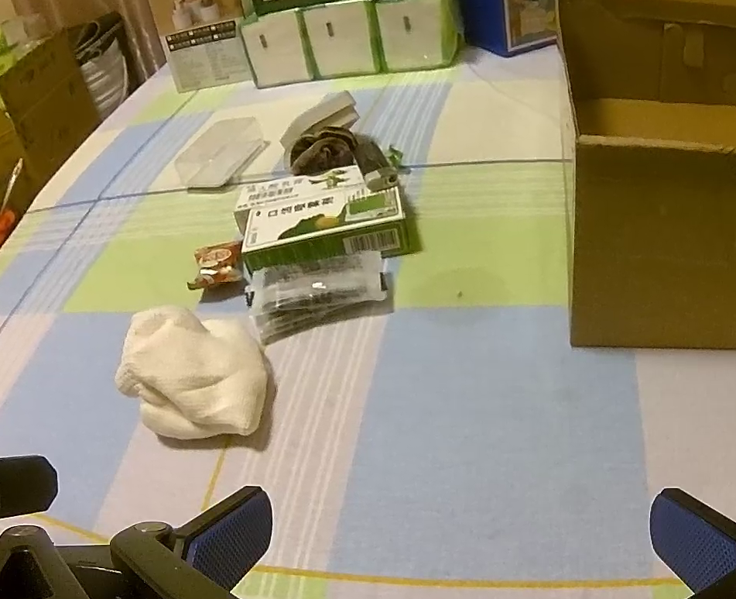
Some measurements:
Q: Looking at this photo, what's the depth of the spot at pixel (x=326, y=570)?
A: 25.0 cm.
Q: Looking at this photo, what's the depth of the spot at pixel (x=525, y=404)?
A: 29.4 cm.
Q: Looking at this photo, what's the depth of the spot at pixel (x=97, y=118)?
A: 153.6 cm.
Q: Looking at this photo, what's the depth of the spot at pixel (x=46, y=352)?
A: 41.9 cm.
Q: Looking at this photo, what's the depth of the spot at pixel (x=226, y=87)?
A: 74.0 cm.
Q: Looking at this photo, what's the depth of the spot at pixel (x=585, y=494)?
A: 24.8 cm.
